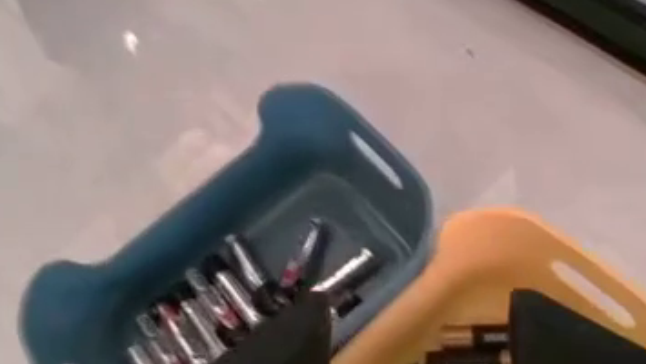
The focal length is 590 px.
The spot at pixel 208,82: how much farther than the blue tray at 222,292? approximately 82 mm
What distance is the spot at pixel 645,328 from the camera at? approximately 180 mm
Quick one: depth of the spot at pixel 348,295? approximately 256 mm
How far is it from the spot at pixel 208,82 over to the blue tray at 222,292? approximately 137 mm
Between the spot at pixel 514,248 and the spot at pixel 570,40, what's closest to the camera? the spot at pixel 514,248
